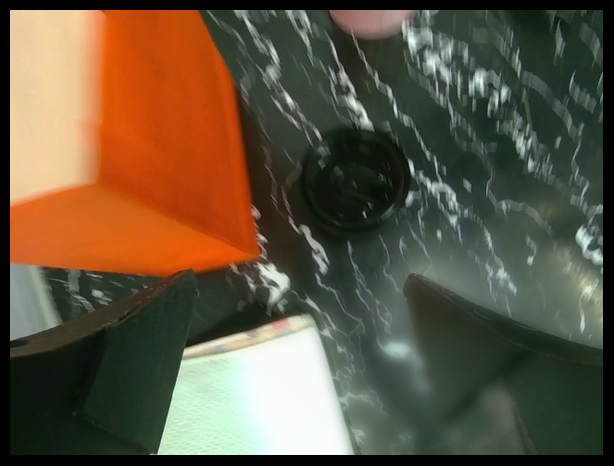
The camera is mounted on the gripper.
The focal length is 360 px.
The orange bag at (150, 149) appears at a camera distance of 0.16 meters.
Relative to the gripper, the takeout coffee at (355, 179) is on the right.
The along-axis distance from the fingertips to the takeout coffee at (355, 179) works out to 0.15 meters.
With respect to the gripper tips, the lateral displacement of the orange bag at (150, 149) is 0.07 meters to the left.
